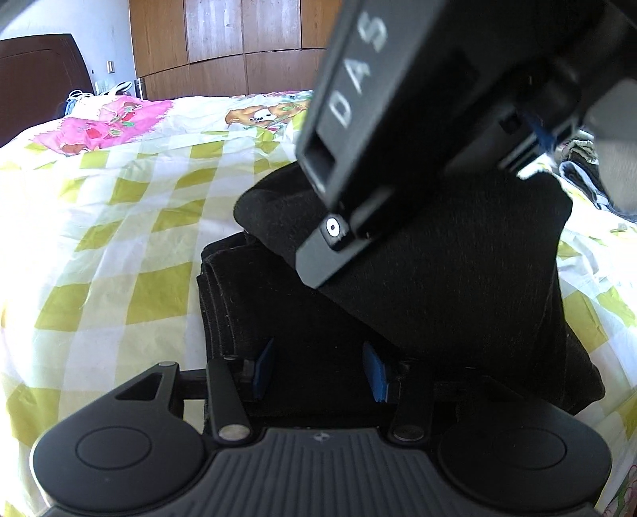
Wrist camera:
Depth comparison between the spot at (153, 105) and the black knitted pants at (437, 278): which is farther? the spot at (153, 105)
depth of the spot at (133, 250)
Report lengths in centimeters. 25.1cm
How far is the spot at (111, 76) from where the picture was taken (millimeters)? 1193mm
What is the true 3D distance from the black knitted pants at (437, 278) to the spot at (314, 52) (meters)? 2.380m
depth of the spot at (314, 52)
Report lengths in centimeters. 177.5cm
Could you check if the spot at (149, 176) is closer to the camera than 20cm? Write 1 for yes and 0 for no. 0
